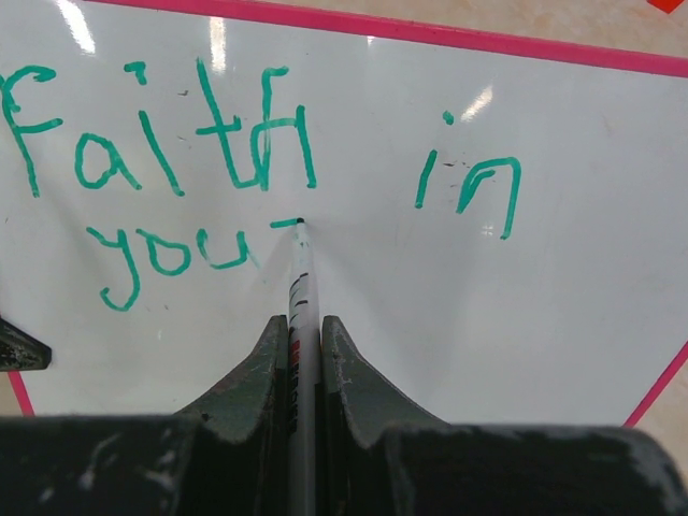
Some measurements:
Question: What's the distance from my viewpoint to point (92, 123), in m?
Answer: That's 0.166 m.

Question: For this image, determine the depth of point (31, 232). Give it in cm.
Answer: Roughly 18.9 cm.

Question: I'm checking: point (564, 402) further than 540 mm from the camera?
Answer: no

